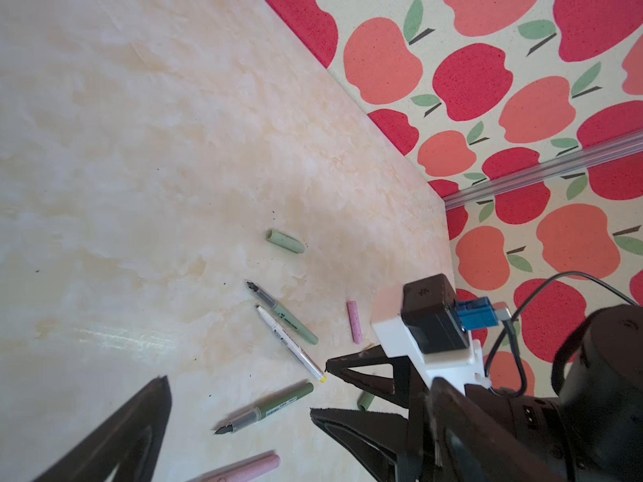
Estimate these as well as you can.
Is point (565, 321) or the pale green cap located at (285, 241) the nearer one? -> The pale green cap located at (285, 241)
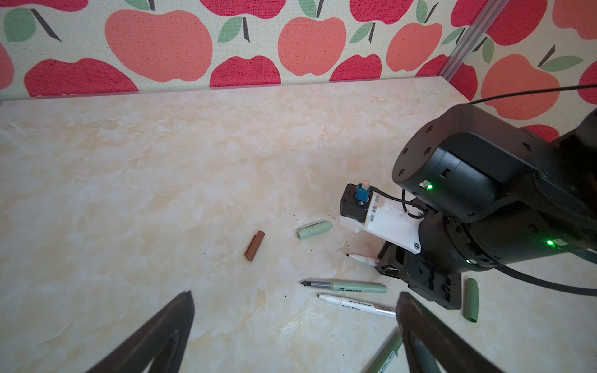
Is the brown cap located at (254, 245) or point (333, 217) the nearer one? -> The brown cap located at (254, 245)
